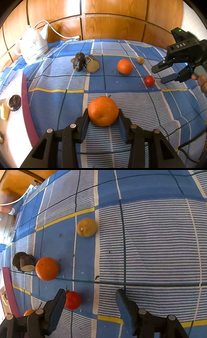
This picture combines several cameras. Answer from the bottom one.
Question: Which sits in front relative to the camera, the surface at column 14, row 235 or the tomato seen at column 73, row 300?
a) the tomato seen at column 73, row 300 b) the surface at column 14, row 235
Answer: a)

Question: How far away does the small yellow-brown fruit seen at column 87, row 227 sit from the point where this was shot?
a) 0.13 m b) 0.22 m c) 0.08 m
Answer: a)

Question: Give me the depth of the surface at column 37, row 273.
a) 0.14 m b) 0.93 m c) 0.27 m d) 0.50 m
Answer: a)

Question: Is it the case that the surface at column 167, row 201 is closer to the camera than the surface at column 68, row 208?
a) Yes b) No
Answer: a)

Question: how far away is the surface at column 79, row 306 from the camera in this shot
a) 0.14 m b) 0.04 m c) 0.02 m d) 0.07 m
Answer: a)

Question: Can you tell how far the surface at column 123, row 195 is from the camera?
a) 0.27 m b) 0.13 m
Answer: b)

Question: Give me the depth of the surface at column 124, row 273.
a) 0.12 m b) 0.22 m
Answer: a)

